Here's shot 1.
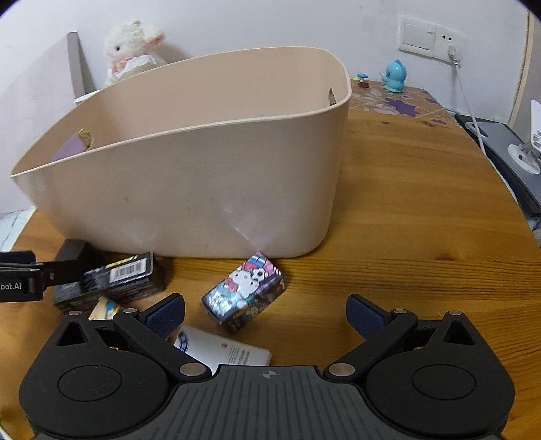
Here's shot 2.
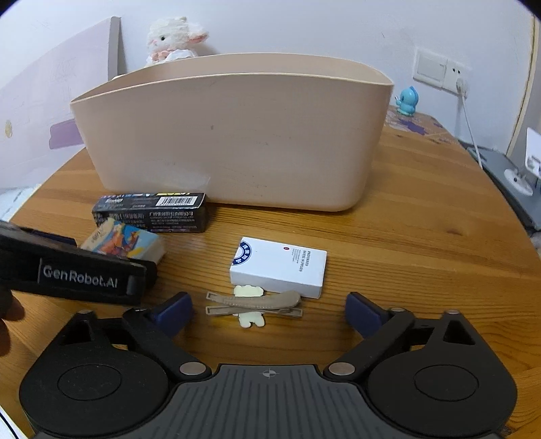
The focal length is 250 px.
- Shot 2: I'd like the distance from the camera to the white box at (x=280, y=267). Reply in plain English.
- From the lens, the white box at (x=280, y=267) is about 16.0 cm away.
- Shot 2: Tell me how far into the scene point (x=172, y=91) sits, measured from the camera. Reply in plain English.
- The camera is separated from point (x=172, y=91) by 13.7 cm.
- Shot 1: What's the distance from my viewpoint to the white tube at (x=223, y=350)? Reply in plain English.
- From where the picture was taken, the white tube at (x=223, y=350) is about 14.0 cm away.
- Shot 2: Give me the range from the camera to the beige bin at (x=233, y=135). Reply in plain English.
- From the lens, the beige bin at (x=233, y=135) is about 16.1 cm away.
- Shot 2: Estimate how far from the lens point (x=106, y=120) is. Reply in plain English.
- The camera depth at point (x=106, y=120) is 15.9 cm.
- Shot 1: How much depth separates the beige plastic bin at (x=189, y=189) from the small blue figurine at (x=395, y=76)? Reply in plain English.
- The extra depth of the small blue figurine at (x=395, y=76) over the beige plastic bin at (x=189, y=189) is 25.3 cm.
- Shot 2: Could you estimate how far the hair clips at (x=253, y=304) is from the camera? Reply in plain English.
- The z-distance from the camera to the hair clips at (x=253, y=304) is 14.8 cm.
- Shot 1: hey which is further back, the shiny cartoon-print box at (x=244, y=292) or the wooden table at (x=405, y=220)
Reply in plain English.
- Of the pair the shiny cartoon-print box at (x=244, y=292) and the wooden table at (x=405, y=220), the one farther out is the wooden table.
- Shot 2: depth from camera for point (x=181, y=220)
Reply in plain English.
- Point (x=181, y=220) appears at a camera distance of 19.5 cm.
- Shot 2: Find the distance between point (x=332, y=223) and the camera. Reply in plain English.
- The depth of point (x=332, y=223) is 21.1 cm.
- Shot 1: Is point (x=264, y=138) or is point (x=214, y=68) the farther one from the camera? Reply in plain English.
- Between point (x=264, y=138) and point (x=214, y=68), the object deeper in the scene is point (x=214, y=68).
